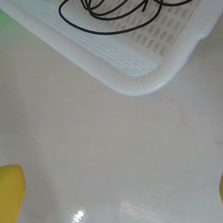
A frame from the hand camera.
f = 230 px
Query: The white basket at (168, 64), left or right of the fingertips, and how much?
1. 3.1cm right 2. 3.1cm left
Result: 1
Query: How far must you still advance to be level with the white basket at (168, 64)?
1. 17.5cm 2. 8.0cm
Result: 2
